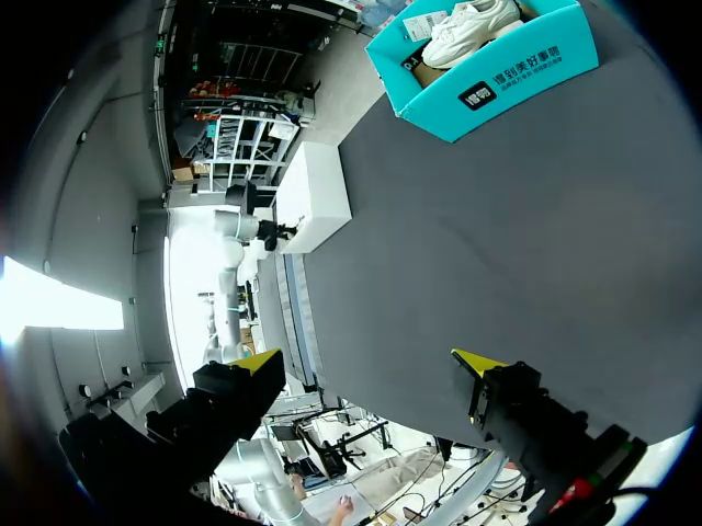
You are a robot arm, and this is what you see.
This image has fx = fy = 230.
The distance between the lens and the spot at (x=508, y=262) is 0.346m.
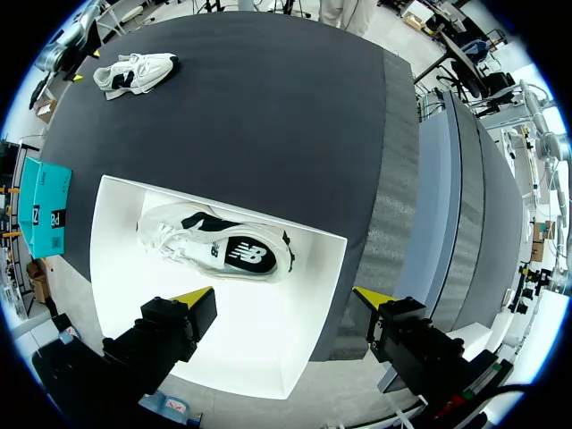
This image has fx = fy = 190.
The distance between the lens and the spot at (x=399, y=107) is 0.380m.
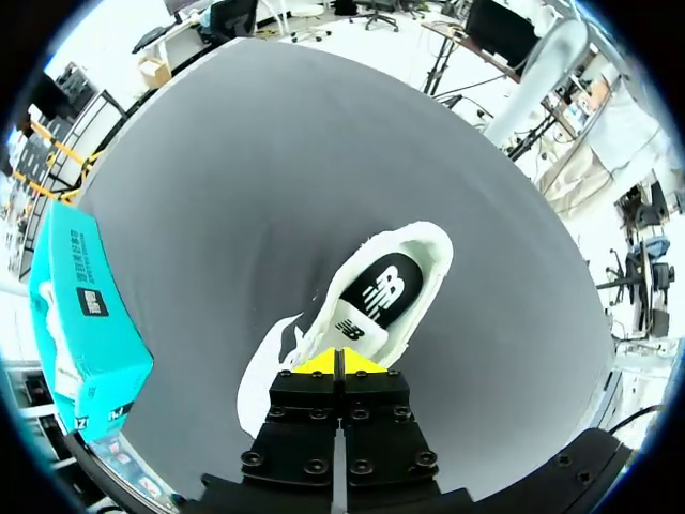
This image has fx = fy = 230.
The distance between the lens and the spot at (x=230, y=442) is 0.219m.
